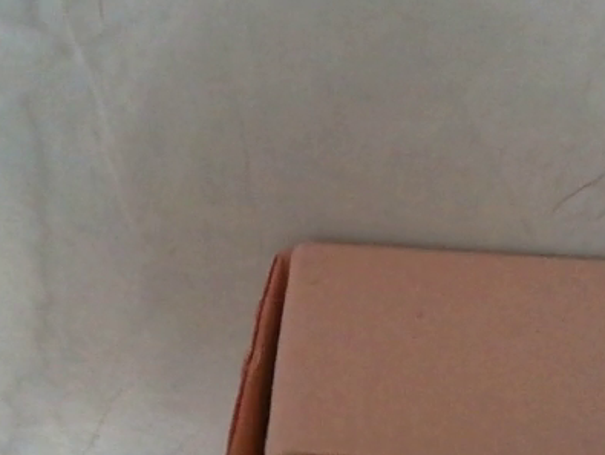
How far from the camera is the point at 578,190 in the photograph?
0.251 feet

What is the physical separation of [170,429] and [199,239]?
4.4cm

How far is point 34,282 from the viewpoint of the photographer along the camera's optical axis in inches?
3.65

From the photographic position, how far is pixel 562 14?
0.07m

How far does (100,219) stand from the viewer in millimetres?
85

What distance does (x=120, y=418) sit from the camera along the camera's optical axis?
0.357ft

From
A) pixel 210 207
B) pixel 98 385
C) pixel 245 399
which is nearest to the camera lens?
pixel 245 399

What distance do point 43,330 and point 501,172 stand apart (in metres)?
0.08

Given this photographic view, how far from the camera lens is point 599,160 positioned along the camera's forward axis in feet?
0.24

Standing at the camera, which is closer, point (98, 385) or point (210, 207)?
point (210, 207)

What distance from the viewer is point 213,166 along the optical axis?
0.260ft

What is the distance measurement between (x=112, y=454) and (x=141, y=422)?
0.044 ft

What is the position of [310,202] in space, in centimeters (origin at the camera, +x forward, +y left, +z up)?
(8.1, -0.1, 0.3)

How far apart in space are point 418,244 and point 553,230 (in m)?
0.02

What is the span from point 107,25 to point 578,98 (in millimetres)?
55

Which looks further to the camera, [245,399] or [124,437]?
[124,437]

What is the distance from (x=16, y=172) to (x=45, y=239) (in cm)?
1.1

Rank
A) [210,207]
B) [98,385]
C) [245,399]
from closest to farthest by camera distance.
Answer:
[245,399]
[210,207]
[98,385]

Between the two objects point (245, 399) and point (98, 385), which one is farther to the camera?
point (98, 385)

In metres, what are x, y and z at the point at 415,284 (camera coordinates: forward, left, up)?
(0.075, -0.014, -0.007)

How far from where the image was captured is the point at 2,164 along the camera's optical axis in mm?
82

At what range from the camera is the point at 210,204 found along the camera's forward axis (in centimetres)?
8.2

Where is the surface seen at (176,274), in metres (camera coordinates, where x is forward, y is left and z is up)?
(0.089, 0.019, -0.007)
